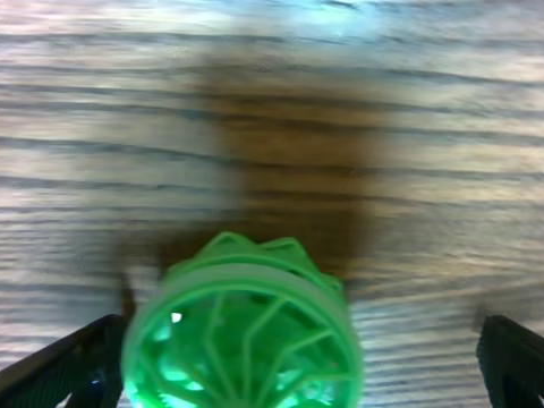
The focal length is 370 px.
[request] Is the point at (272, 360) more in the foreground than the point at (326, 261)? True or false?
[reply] true
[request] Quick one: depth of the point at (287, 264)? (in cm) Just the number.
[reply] 8.3
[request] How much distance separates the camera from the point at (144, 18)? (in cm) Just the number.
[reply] 8.0
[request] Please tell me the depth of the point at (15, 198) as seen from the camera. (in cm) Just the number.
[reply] 9.4
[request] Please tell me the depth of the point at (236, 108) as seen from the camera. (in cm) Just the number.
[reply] 8.5
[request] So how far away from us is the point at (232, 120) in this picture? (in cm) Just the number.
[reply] 8.6
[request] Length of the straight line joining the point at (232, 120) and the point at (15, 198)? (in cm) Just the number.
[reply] 5.8
